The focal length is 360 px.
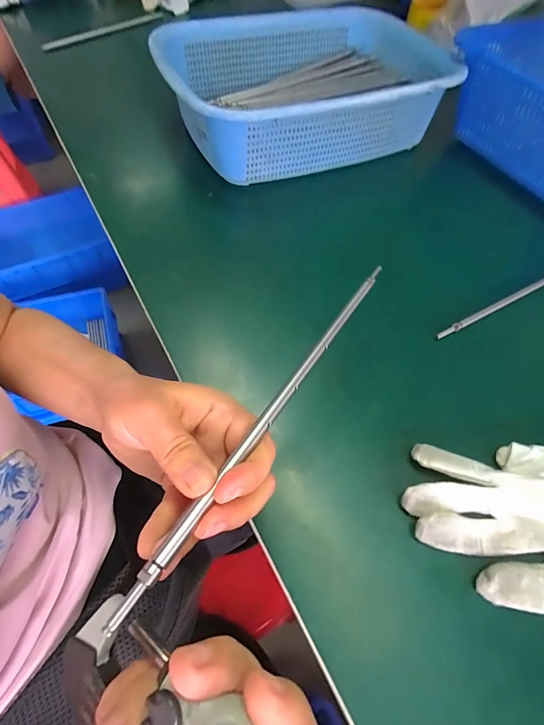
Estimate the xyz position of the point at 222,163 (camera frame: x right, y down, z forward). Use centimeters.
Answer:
(-5.6, -22.2, 41.0)

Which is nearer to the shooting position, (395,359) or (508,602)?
(508,602)

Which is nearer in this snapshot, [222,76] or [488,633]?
[488,633]

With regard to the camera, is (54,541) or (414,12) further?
(414,12)

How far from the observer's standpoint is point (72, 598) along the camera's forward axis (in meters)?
0.28

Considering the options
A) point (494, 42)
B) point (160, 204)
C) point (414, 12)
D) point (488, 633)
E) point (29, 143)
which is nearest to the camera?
point (488, 633)

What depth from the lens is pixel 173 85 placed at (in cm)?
36.1

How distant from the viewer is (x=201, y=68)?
46.8cm

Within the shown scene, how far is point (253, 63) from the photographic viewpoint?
488mm

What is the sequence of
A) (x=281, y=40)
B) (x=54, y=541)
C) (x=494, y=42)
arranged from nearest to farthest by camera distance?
(x=54, y=541) < (x=494, y=42) < (x=281, y=40)

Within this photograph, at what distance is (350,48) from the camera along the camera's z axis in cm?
49.5

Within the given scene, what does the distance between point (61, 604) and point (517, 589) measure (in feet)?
1.04

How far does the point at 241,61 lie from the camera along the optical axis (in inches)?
18.82

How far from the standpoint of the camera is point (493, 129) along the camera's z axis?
0.46 m

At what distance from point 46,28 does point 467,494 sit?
3.162ft

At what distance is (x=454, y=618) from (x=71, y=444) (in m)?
0.35

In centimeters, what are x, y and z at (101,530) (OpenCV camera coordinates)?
(-14.9, 14.8, 31.3)

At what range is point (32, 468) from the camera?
249mm

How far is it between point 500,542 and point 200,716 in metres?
0.20

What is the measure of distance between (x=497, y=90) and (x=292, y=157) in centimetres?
24.9

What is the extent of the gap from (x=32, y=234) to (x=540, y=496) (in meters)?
1.31

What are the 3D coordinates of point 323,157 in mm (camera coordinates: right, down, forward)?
(61, -241, 429)

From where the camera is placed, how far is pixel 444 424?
0.27m
